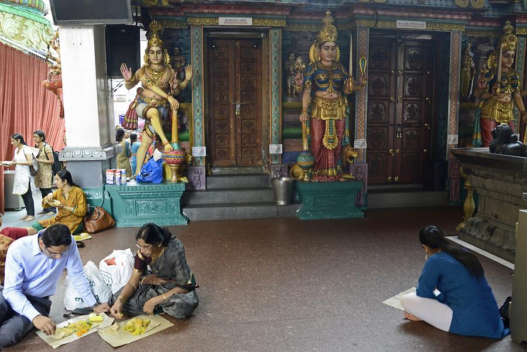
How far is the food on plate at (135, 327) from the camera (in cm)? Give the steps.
Edges: (123, 326), (148, 326)
True size ≈ 19.7 cm
Apparent size = 148 - 123 = 25 px
Focal length ≈ 450 px
Depth = focal length * true size / apparent size = 450 * 19.7 / 25 = 354.6 cm
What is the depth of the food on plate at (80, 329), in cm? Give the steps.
Edges: (67, 327), (90, 321)
True size ≈ 19.3 cm
Apparent size = sqrt((90 - 67)^2 + (327 - 321)^2) = 24 px
Depth = focal length * true size / apparent size = 450 * 19.3 / 24 = 361.9 cm
